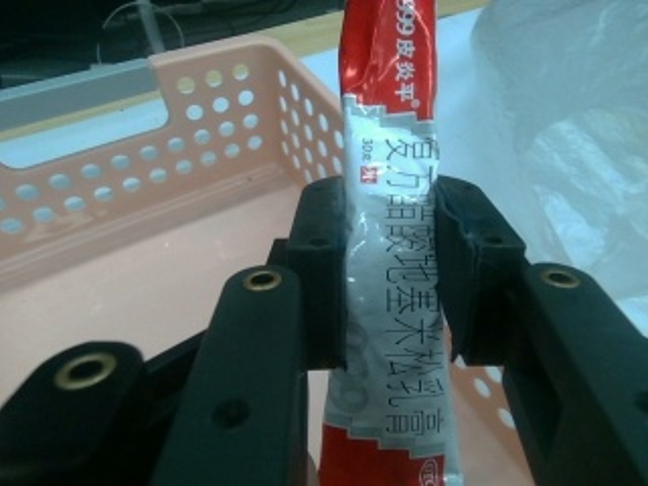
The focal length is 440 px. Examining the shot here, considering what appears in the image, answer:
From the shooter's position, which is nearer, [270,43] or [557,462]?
[557,462]

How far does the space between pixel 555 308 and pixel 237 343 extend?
0.049m

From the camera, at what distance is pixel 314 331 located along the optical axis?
85 mm

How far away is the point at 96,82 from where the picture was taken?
0.216 meters

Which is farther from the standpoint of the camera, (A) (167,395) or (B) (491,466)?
(B) (491,466)

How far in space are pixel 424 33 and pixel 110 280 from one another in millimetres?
210

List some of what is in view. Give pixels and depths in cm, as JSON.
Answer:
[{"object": "tube", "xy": [387, 183], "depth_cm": 9.4}, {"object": "basket wall", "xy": [57, 233], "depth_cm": 25.0}]

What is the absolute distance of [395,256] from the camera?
0.314ft

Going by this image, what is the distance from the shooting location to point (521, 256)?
0.253 ft

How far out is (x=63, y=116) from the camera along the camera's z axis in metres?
0.218

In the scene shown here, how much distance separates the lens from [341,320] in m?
0.086

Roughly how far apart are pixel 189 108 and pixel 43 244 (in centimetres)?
10.7

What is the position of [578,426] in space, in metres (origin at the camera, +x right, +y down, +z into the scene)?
(0.033, 0.024, 0.053)

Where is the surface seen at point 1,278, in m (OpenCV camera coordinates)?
(-0.166, 0.018, 0.243)

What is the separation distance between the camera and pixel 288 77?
232mm

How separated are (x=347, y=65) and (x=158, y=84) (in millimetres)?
164

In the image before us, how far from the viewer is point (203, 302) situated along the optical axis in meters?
0.233
